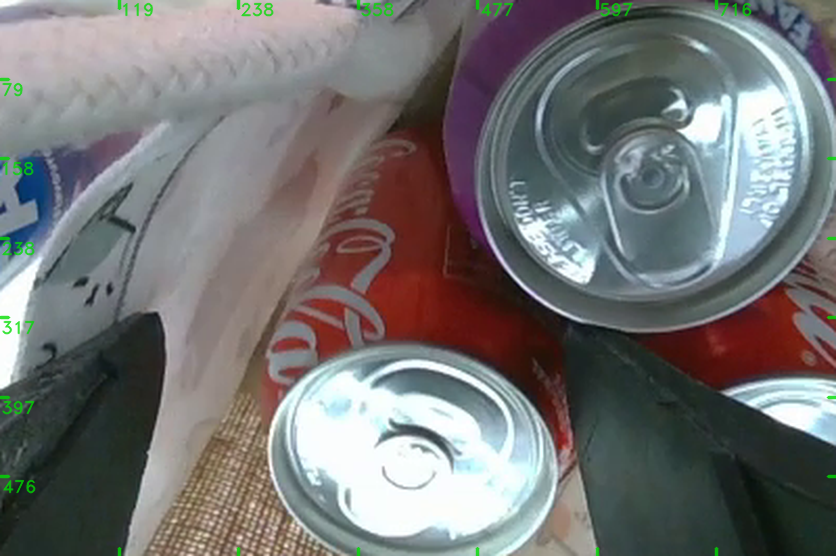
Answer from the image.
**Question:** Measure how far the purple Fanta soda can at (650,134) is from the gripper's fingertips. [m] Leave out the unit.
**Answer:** 0.060

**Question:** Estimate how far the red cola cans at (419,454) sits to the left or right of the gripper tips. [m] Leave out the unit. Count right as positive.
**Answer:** 0.009

